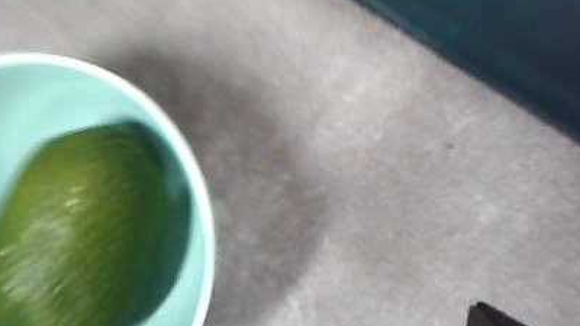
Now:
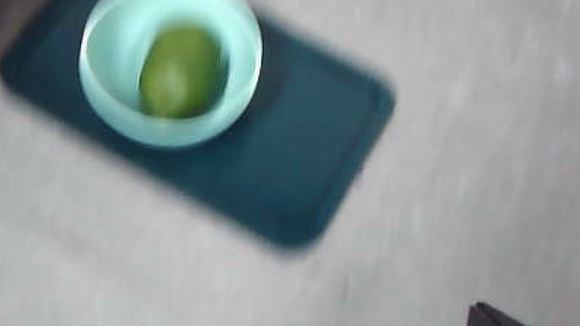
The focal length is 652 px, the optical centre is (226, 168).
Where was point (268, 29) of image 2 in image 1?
out of view
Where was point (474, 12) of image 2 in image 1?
out of view
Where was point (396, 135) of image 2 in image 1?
out of view
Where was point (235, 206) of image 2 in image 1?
[561, 77]
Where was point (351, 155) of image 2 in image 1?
out of view
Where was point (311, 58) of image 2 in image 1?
out of view
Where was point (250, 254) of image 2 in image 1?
out of view
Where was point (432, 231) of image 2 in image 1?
out of view
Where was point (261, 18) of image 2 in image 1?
out of view
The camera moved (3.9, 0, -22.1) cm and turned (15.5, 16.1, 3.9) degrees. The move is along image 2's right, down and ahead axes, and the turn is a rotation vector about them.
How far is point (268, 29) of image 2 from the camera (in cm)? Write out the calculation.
Match in image 1: out of view, so can't triangulate
Depth by eye ≈ 50.6 cm
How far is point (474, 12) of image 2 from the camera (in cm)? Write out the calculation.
Match in image 1: out of view, so can't triangulate
Depth by eye ≈ 52.9 cm
